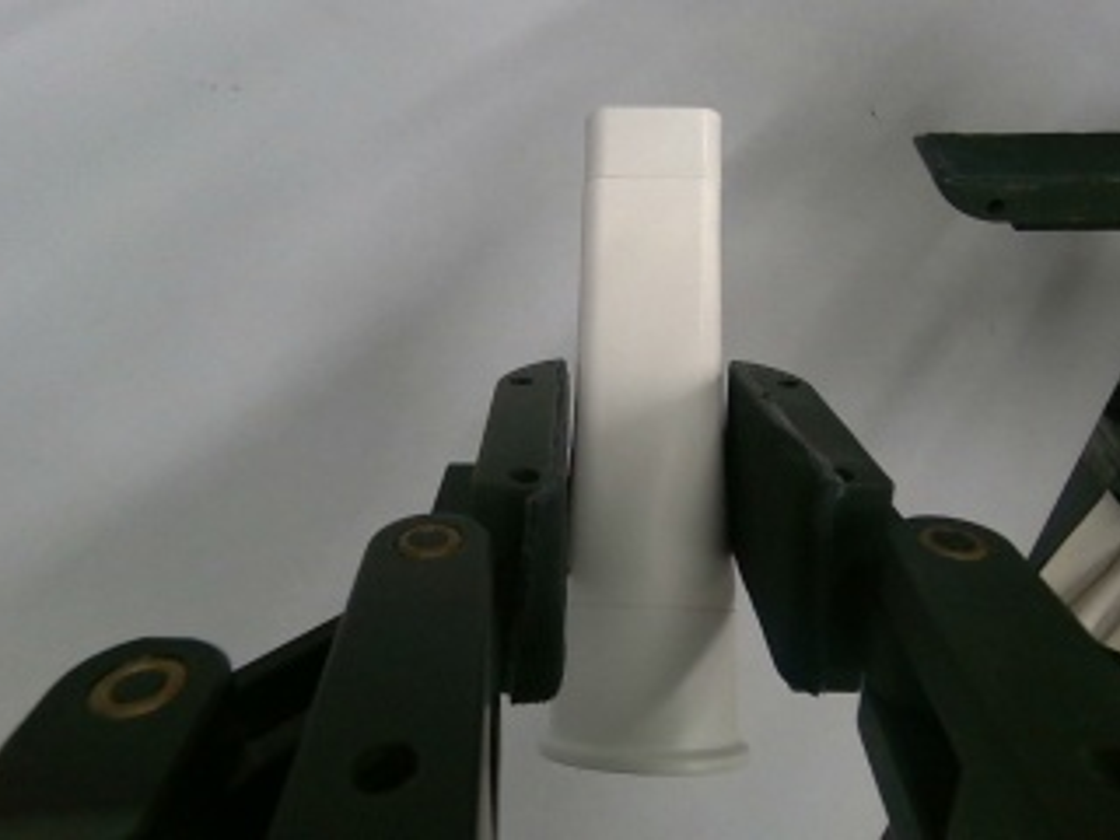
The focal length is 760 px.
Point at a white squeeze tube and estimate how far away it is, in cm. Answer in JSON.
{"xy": [649, 348], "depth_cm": 10.1}
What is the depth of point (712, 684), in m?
0.094
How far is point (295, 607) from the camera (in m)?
0.136
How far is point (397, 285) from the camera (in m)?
0.153
